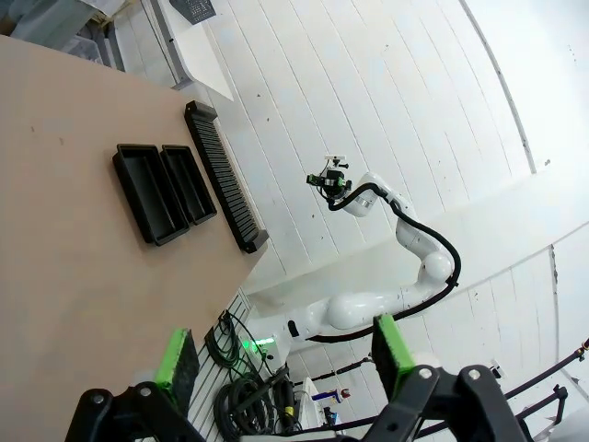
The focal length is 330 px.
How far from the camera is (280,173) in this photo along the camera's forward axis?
7.110ft

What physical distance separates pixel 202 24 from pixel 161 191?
1.972 metres

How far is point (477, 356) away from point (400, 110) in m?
1.978

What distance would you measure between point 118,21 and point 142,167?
241.7cm

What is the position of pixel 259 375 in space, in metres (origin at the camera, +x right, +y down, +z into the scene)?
(-0.109, 0.496, 1.019)

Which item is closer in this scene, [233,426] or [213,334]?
[233,426]

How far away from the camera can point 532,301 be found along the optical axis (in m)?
2.106

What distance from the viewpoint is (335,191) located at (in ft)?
3.598

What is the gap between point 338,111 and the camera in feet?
6.744

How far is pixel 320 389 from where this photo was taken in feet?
7.766

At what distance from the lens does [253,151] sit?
7.125 ft

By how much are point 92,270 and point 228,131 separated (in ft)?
6.305

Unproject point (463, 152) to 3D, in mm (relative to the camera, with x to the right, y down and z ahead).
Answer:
(1154, -491, 2017)

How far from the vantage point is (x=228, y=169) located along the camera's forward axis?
104.9 centimetres

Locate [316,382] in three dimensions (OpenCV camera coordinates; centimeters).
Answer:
(17.2, 117.5, 228.9)

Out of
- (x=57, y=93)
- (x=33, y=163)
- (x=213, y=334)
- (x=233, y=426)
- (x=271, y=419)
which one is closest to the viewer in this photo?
(x=33, y=163)

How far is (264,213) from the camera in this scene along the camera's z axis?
7.335 ft

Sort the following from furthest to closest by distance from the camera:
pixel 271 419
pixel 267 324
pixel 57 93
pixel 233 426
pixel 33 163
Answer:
1. pixel 267 324
2. pixel 271 419
3. pixel 233 426
4. pixel 57 93
5. pixel 33 163

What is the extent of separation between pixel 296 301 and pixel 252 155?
103.4cm

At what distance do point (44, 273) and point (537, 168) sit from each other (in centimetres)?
265.7

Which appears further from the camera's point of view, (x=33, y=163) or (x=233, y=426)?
(x=233, y=426)

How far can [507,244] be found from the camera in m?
1.994

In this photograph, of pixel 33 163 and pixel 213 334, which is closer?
pixel 33 163
